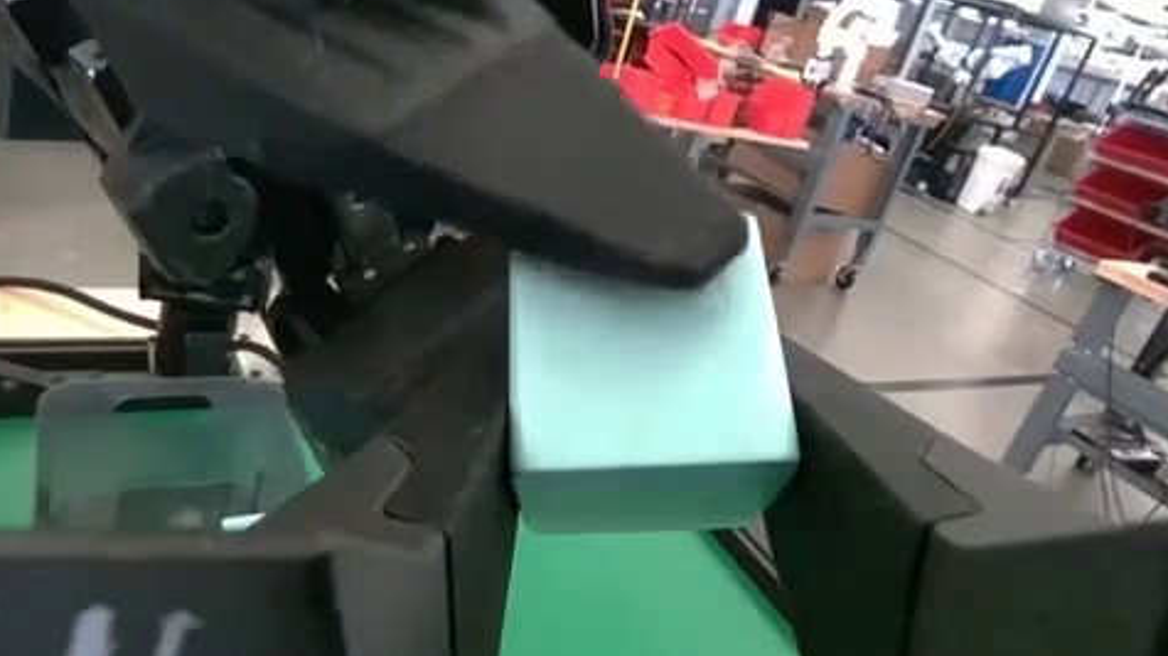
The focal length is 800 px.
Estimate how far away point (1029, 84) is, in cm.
534.2
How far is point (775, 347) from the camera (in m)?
0.085
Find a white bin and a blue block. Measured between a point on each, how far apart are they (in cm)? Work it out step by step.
White bin: pixel (997, 165), depth ≈ 563.8 cm
Blue block: pixel (652, 433), depth ≈ 8.0 cm
Offset across the image ≈ 326.1 cm
Depth offset = 563.8 − 8.0 = 555.8 cm
Total distance = √(offset across the image² + depth offset²) = √(326.1² + 555.8²) = 644.4 cm
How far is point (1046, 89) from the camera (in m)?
5.353
